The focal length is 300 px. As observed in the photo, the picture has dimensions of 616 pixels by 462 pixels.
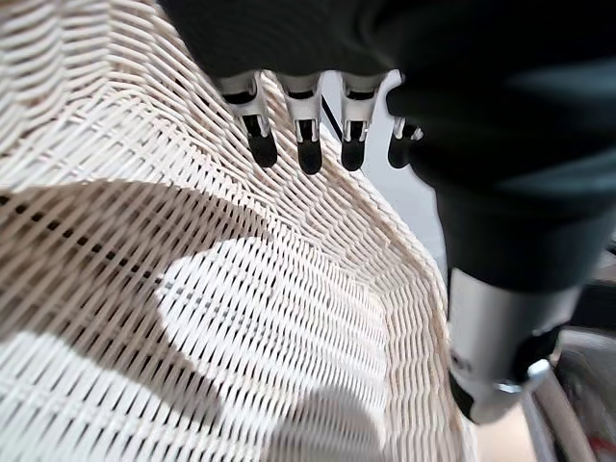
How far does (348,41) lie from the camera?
0.198 ft

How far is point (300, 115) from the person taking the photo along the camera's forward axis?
113 mm

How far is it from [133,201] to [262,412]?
12.6 cm

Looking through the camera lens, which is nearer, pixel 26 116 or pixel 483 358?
pixel 483 358

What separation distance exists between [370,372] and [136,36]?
0.26 m

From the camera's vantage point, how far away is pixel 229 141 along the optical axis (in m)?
0.19

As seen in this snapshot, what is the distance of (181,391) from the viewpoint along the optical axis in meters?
0.14

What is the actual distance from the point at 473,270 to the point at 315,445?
16.3 centimetres

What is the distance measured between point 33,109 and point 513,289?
176 millimetres

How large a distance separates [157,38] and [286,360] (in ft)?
0.62

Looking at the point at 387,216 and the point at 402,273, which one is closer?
the point at 387,216

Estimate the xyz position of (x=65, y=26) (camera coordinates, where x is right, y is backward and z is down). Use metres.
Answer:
(-0.098, -0.118, -0.088)

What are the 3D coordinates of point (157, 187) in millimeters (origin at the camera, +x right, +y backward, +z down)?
(-83, -160, -32)

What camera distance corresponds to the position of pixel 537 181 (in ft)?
0.16

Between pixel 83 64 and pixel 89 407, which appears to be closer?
pixel 89 407

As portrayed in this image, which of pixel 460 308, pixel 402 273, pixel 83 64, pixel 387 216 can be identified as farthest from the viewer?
pixel 402 273

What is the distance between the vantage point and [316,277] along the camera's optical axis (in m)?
0.23

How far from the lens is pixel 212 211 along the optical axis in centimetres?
18.0

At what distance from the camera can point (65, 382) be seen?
4.20 inches

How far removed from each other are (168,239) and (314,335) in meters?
0.11

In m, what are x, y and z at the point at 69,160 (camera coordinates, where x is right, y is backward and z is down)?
(-0.107, -0.132, -0.039)

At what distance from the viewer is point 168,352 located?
13.6 cm

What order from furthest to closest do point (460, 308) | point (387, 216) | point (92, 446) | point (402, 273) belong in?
point (402, 273) → point (387, 216) → point (92, 446) → point (460, 308)
